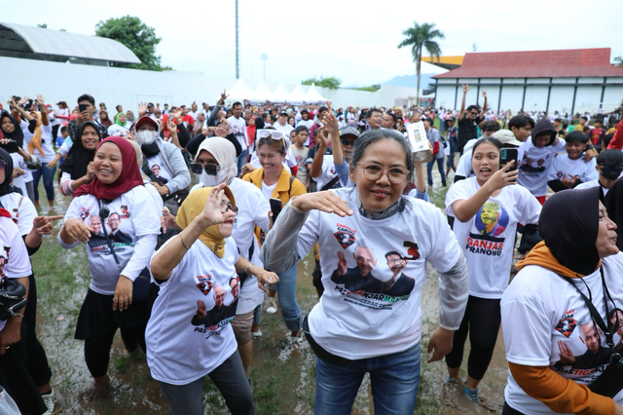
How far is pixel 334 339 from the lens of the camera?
1.94m

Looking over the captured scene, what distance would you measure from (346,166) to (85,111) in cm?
388

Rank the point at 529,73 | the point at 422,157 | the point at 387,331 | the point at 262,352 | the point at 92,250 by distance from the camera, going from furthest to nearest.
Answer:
1. the point at 529,73
2. the point at 262,352
3. the point at 92,250
4. the point at 422,157
5. the point at 387,331

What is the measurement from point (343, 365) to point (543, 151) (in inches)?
190

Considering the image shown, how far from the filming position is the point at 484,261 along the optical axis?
9.87 feet

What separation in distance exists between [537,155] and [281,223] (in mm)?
4951

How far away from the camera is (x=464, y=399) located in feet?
10.8

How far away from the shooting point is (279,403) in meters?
3.22

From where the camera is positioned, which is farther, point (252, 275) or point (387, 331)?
point (252, 275)

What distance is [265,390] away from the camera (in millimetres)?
3342

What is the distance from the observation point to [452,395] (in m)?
3.33

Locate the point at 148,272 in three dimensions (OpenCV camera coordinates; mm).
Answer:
(-1199, 476, 2953)

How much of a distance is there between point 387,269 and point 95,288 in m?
2.28

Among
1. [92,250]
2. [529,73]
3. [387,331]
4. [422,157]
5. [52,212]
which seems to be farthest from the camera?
[529,73]

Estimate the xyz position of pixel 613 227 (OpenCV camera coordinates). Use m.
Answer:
(1.39, 0.09, 1.85)

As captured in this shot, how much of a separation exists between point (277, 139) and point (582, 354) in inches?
112

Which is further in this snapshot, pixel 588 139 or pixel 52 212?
pixel 52 212

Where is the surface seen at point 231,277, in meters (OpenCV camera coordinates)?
(-0.49, 0.42, 2.45)

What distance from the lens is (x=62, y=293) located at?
503 cm

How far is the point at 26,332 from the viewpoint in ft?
9.14

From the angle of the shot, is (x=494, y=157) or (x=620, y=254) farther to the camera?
(x=494, y=157)

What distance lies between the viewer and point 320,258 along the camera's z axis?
6.63ft

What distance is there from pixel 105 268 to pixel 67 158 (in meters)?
2.15
